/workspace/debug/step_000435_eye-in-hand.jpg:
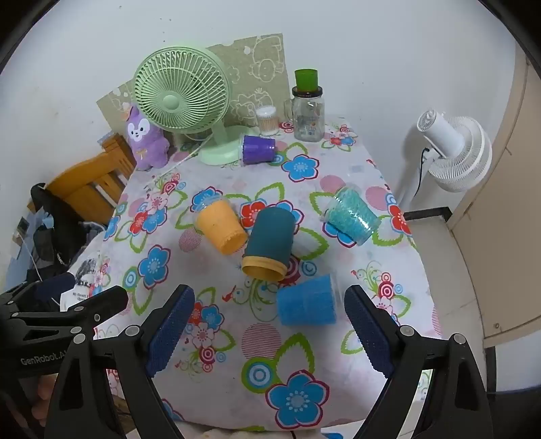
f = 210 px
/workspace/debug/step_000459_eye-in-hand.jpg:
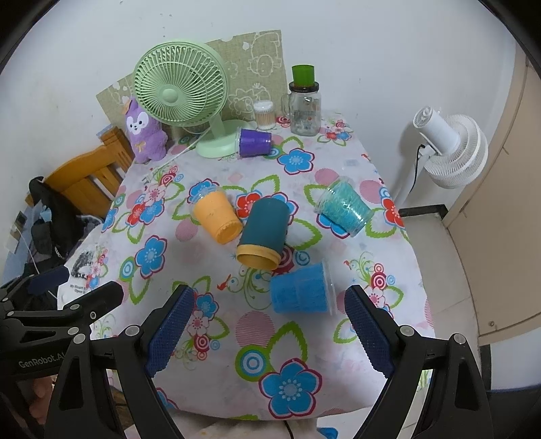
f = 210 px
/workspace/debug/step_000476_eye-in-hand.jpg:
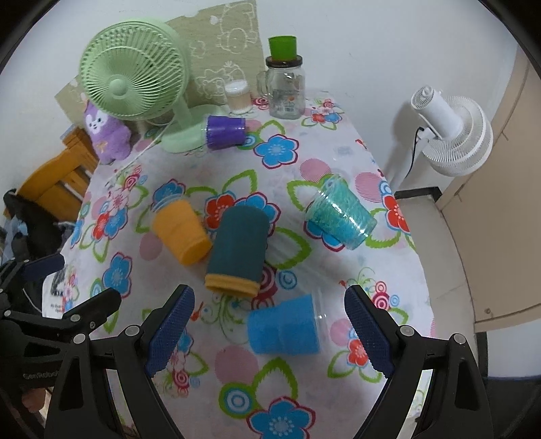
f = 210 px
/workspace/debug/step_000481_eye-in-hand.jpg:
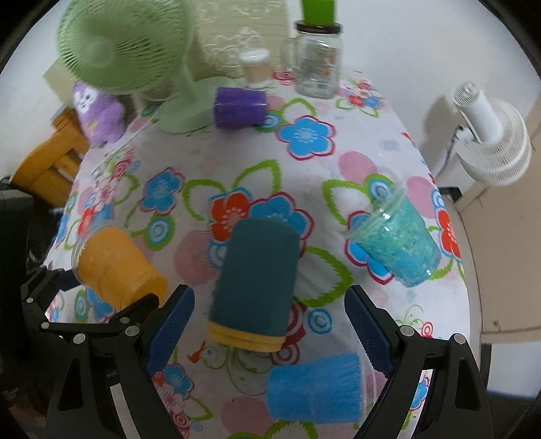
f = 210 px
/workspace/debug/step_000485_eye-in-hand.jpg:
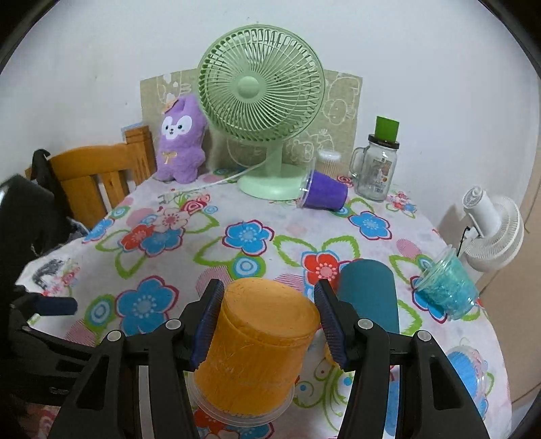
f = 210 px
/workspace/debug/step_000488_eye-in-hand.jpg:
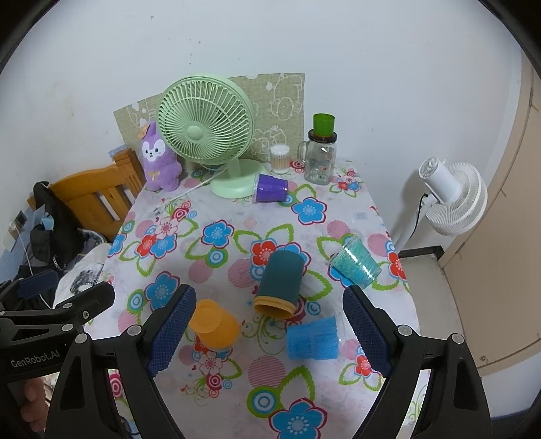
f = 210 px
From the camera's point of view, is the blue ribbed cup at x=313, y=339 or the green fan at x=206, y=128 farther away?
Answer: The green fan, I'd say.
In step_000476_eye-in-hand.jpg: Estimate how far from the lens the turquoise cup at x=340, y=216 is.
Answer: The depth is 23.5cm.
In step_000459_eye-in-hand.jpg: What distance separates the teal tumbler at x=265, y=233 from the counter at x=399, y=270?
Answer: Somewhere around 22.9cm.
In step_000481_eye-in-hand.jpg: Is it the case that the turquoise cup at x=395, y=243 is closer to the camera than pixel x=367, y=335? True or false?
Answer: false
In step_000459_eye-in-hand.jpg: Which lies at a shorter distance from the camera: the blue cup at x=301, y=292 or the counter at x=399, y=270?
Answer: the blue cup
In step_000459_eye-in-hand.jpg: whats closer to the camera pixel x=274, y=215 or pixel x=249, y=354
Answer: Pixel x=249, y=354 is closest.
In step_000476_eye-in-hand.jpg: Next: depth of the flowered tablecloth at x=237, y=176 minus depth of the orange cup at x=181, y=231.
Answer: By about 10.1cm.
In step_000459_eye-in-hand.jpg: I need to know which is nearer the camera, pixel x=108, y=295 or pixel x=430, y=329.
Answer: Pixel x=108, y=295 is nearer.
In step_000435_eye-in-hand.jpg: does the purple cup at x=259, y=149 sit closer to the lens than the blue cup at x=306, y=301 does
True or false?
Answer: false
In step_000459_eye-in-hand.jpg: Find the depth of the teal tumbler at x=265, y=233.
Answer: About 30.1cm from the camera.
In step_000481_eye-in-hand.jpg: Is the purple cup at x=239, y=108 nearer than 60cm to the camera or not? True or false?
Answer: true
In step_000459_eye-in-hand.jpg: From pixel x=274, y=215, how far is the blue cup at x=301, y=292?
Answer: Somewhere around 13.0cm.
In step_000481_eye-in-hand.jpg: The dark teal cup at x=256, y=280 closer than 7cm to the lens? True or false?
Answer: false
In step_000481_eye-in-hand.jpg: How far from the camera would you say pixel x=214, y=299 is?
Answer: Roughly 16.5cm.
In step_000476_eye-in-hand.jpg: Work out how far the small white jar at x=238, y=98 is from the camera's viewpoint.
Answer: Approximately 40.5cm.
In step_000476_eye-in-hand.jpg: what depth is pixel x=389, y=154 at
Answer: Its depth is about 72.7cm.
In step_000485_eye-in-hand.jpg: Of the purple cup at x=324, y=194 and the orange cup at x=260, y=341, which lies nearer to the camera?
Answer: The orange cup is the nearer one.
